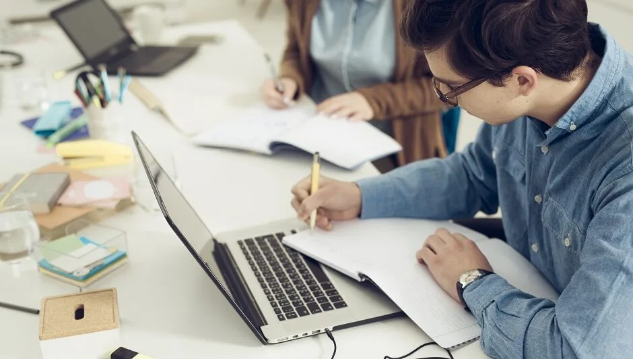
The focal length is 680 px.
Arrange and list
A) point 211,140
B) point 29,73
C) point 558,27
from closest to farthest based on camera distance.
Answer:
1. point 558,27
2. point 211,140
3. point 29,73

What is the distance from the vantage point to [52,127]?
5.68ft

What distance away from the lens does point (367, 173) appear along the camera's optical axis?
5.18ft

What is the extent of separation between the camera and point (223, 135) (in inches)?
67.5

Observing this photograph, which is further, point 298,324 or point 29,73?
point 29,73

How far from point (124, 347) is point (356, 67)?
1214 mm

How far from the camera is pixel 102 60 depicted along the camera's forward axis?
7.16ft

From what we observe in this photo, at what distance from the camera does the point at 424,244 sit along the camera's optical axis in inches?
48.3

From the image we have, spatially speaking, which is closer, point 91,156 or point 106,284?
point 106,284

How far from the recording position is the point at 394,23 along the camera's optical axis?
76.5 inches

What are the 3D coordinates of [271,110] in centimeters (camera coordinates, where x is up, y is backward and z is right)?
(19, -187, -12)

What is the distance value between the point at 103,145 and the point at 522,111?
0.97m

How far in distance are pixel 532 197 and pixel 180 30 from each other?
1.74 meters

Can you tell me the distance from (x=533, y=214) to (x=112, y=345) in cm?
75

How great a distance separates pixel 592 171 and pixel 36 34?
7.05 feet

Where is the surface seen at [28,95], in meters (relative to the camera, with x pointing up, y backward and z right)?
(0.24, -1.94, -0.82)

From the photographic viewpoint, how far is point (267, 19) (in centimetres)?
506

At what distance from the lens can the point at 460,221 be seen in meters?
1.52

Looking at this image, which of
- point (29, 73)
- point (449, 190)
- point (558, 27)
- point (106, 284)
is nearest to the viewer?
point (558, 27)

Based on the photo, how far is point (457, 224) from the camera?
4.79ft

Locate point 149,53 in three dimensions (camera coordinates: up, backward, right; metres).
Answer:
(0.42, -2.29, -0.56)

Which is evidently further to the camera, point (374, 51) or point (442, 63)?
point (374, 51)

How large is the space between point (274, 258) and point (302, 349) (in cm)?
25
